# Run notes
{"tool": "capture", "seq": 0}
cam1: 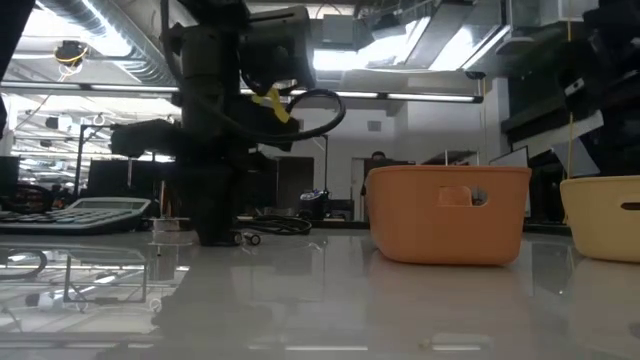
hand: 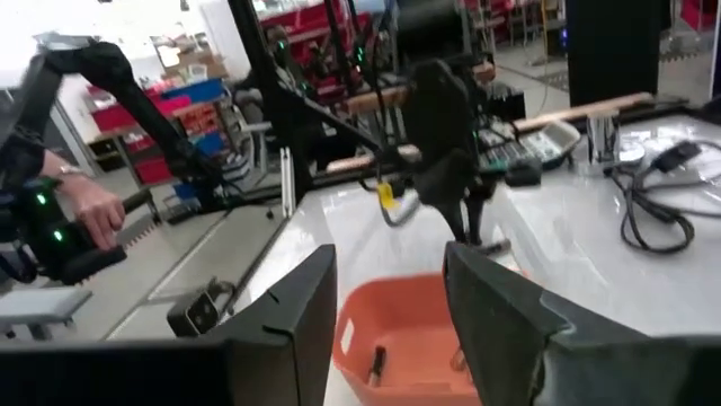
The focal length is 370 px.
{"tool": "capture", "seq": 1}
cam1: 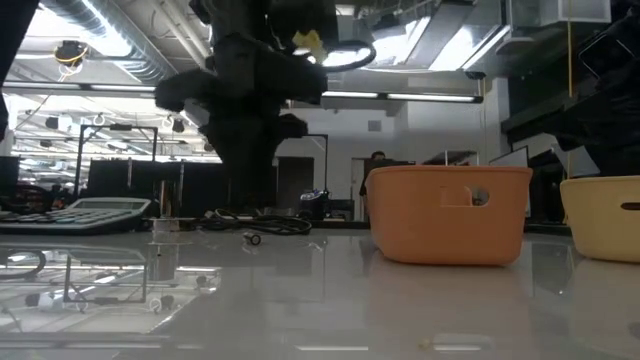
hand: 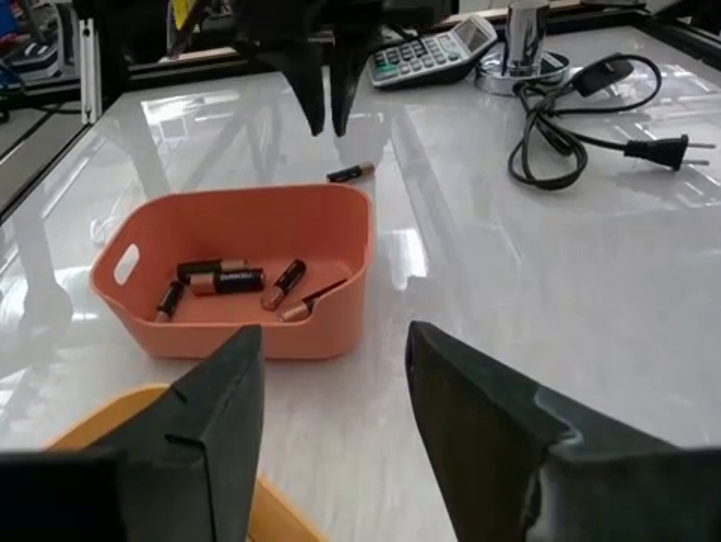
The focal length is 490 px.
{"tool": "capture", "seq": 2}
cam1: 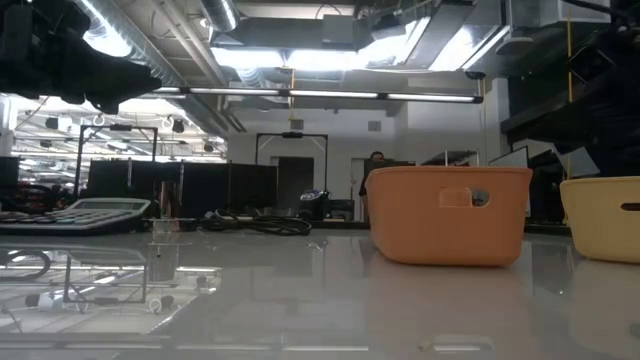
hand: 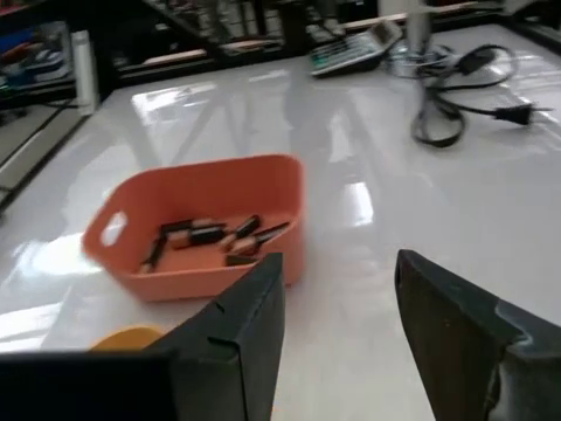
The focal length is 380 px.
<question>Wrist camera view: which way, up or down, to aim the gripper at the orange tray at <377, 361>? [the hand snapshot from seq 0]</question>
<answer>down</answer>
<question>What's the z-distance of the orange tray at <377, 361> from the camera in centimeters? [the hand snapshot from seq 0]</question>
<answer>30.8</answer>
